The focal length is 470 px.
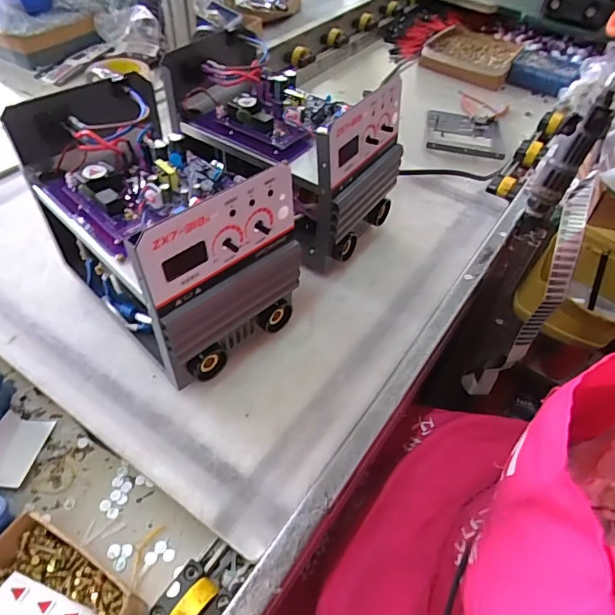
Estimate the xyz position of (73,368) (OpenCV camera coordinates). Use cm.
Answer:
(-23.5, 6.1, 47.7)

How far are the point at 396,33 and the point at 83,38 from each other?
0.841 metres

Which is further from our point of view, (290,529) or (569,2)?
(569,2)

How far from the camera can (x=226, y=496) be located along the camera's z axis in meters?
0.399

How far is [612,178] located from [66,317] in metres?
0.706

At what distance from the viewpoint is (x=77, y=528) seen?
1.468ft

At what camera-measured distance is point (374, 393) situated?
1.563 feet

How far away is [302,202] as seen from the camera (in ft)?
1.905

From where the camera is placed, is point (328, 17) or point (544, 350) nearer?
point (544, 350)

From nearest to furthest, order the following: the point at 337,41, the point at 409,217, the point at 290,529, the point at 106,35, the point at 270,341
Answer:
the point at 290,529 < the point at 270,341 < the point at 409,217 < the point at 106,35 < the point at 337,41

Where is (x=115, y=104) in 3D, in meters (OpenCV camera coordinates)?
(-0.186, -0.197, 0.460)

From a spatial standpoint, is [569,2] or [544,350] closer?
[544,350]

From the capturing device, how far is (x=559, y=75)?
1.133m

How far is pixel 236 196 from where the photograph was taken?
36.7cm

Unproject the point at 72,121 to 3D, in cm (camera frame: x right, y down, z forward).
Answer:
(-21.6, -17.1, 43.6)

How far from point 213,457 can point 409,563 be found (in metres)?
0.260

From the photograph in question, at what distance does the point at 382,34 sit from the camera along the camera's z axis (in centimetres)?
129.6

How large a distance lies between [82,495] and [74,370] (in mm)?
123

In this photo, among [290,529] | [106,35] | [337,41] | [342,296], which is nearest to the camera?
[290,529]

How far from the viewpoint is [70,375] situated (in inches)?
18.53

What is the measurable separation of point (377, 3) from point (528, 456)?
1.372 meters

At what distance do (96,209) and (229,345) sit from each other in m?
0.178

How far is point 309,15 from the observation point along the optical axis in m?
1.223
